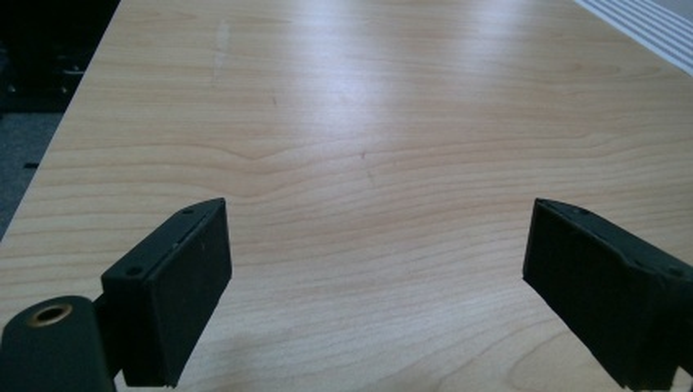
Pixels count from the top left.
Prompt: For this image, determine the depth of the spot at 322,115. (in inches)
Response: ~8.2 inches

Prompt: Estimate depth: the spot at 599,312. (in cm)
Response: ~7.2 centimeters

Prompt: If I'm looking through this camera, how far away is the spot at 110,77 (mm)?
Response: ~204 millimeters

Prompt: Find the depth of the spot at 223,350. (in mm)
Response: ~120 millimeters

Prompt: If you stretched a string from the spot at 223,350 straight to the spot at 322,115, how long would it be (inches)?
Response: ~5.4 inches

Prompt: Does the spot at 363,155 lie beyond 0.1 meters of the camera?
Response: yes

